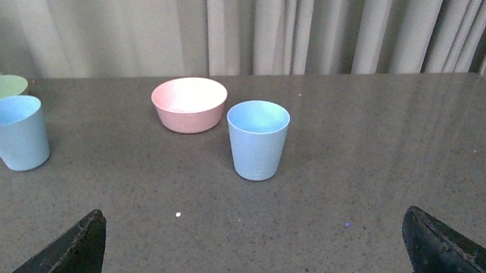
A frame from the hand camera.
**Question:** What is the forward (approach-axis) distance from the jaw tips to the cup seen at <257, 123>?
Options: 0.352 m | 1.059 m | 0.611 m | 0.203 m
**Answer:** 0.352 m

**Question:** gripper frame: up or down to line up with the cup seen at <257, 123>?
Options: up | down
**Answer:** down

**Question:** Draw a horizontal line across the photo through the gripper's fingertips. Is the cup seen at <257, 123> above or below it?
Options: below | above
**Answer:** above

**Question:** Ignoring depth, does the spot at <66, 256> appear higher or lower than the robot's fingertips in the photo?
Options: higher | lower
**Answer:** lower

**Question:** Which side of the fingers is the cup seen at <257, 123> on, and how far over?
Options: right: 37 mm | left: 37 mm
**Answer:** right: 37 mm

